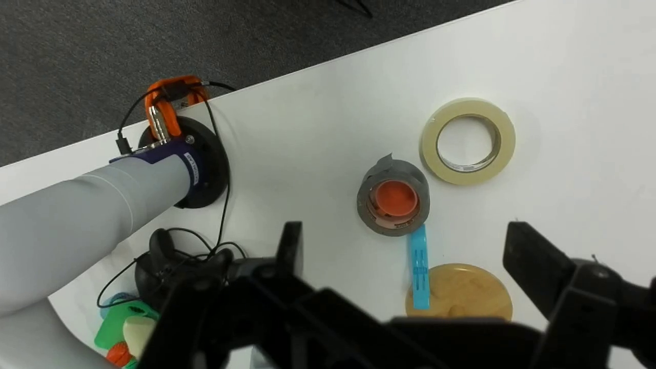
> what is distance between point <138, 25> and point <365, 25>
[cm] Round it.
84 cm
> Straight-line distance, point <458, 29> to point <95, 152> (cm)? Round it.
64 cm
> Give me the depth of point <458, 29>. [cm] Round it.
48 cm
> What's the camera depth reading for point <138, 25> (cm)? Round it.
140 cm
